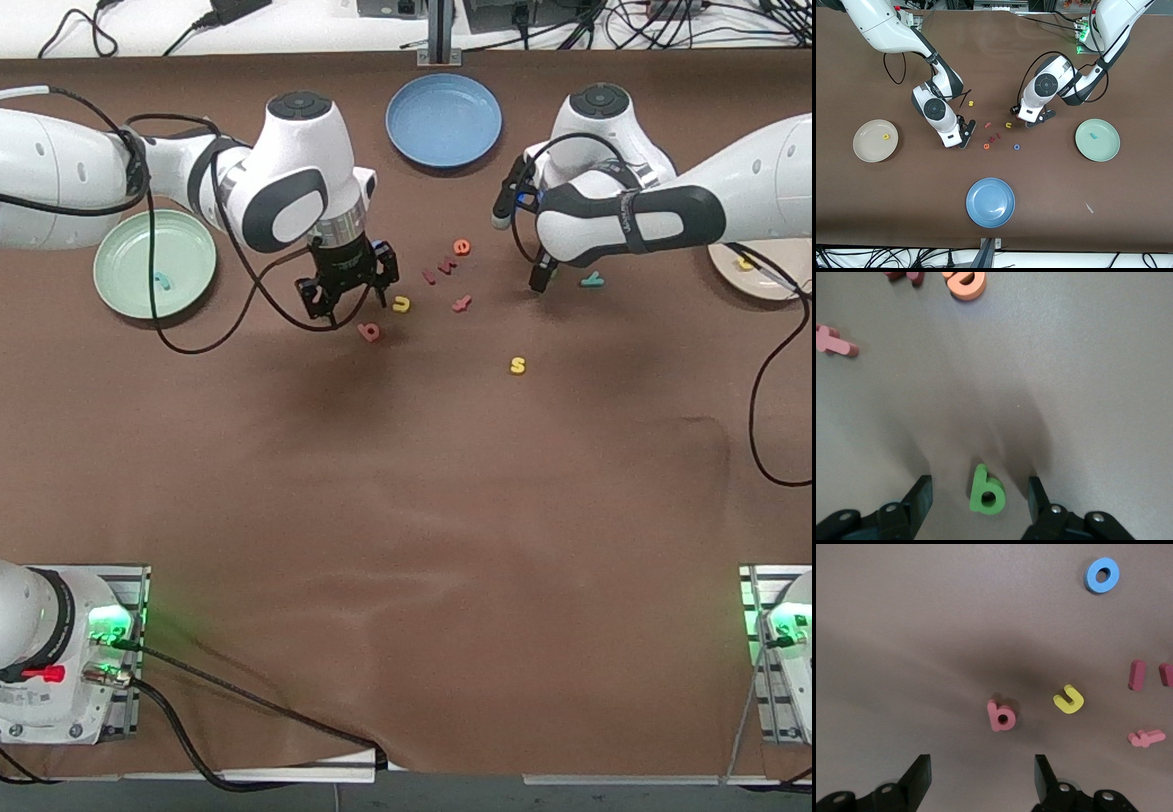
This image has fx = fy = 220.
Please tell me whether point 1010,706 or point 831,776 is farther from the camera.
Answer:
Point 831,776
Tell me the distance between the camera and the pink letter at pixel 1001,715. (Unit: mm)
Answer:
216 mm
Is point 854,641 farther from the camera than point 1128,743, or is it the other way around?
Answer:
Point 1128,743
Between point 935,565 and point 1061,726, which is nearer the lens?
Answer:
Point 935,565
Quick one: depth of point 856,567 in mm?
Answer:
173 mm
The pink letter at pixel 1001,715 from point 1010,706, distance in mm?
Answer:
14 mm
